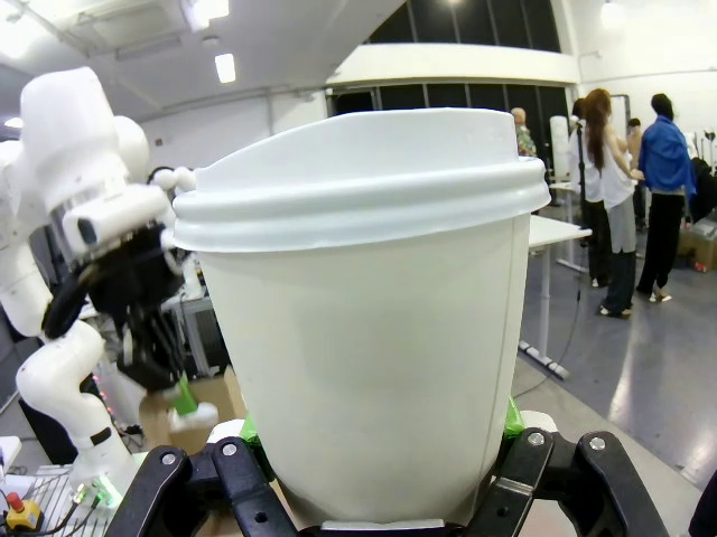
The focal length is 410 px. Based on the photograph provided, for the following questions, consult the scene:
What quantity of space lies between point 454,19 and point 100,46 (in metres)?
5.45

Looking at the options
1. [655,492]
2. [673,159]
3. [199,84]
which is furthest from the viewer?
[199,84]

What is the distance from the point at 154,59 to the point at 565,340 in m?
4.18

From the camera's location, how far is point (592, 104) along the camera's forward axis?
2323 mm

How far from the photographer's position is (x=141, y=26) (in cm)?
224.6

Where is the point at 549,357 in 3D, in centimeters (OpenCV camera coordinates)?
(117.6, 48.5, 229.6)

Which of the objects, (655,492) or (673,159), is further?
(673,159)

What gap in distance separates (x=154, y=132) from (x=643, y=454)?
272.28 inches

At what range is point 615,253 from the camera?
2683 mm

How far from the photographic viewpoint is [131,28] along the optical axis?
2224 mm

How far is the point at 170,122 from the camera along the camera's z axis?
5.63 m

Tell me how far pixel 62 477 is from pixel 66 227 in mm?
950

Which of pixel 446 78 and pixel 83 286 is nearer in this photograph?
pixel 83 286

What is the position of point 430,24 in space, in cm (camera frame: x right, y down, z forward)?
(115.9, -410.3, 559.9)

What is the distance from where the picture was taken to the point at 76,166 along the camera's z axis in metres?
0.27

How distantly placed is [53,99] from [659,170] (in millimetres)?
3614

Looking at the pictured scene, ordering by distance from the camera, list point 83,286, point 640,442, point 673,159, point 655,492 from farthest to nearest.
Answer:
point 673,159, point 640,442, point 655,492, point 83,286

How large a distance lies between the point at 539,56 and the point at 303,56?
4396 mm

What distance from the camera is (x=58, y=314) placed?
25.0 centimetres

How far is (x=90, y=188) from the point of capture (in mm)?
276

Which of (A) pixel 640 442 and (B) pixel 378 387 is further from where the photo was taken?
(A) pixel 640 442

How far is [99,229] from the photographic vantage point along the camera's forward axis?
0.25 m

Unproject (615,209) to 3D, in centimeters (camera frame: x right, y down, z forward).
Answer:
(189.9, -51.1, 257.1)
